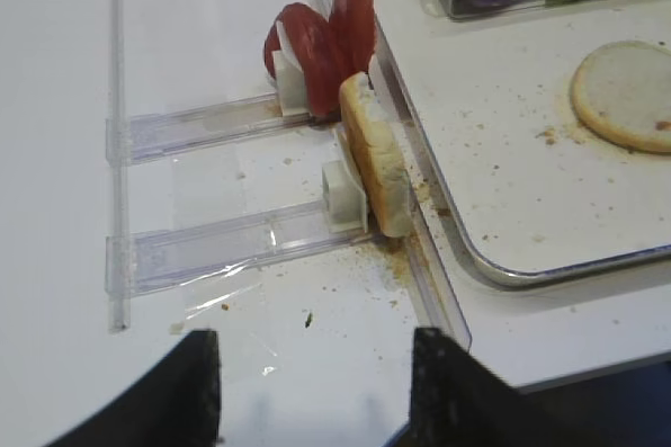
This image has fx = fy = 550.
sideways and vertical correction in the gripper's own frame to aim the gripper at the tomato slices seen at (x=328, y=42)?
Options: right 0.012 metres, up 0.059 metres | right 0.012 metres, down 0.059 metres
right 0.012 metres, up 0.059 metres
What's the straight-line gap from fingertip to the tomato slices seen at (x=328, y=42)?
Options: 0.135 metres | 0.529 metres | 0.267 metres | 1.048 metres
0.267 metres
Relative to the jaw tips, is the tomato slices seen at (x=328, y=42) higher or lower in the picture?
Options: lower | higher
higher
